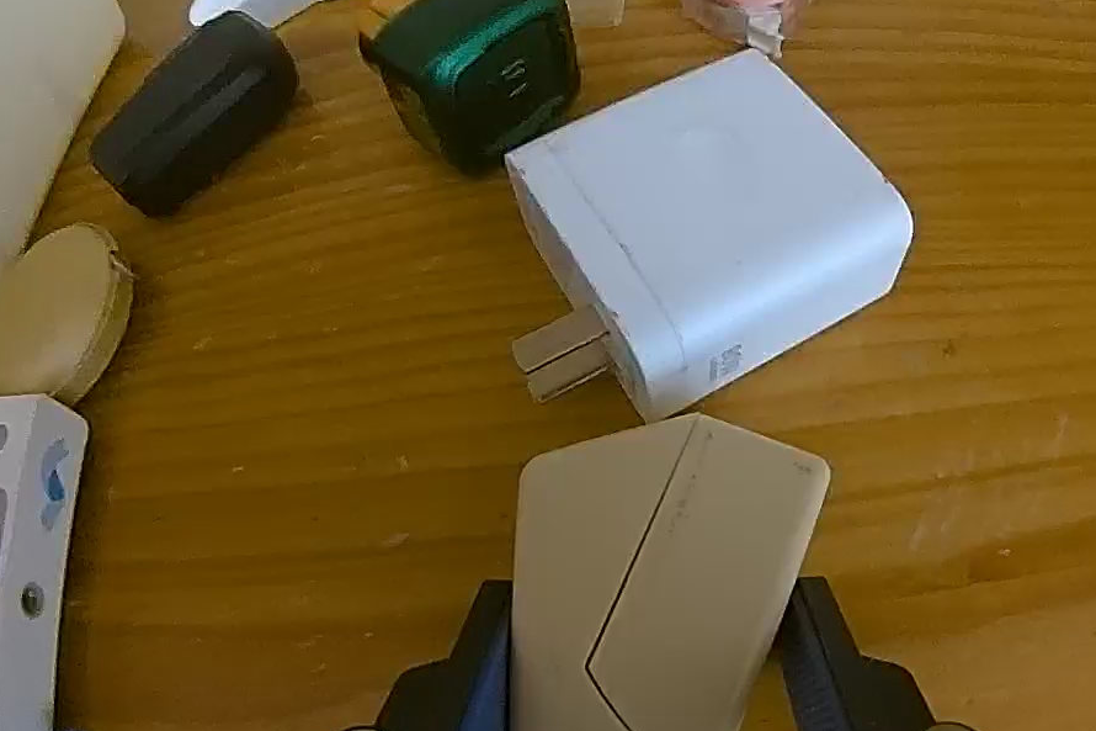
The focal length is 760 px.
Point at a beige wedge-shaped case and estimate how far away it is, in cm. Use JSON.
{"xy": [658, 582], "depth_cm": 10.1}
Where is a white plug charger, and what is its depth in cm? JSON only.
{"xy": [718, 228], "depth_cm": 12.0}
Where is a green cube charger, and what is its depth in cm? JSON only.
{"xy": [478, 62], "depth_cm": 13.7}
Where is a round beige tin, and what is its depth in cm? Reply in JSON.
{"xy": [54, 316], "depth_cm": 14.0}
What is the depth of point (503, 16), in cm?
13.6
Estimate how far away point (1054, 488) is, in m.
0.131
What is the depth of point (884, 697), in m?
0.082
